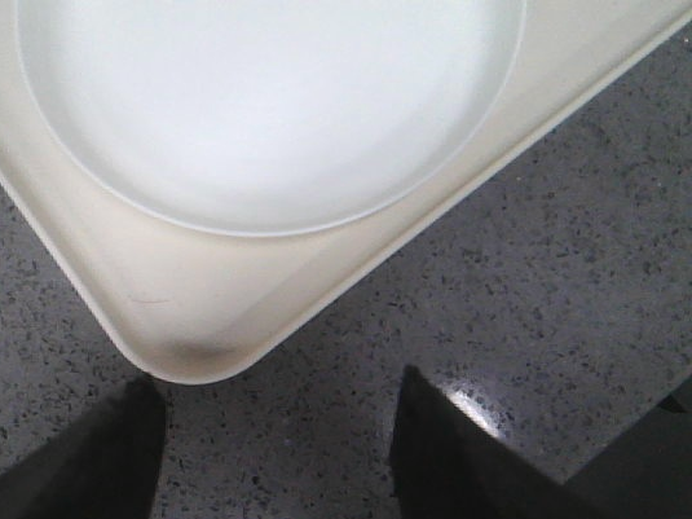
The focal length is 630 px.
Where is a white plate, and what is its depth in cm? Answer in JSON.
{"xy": [239, 117], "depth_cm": 24.4}
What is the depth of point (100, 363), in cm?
23.1
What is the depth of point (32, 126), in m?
0.252
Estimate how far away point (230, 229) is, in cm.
22.6
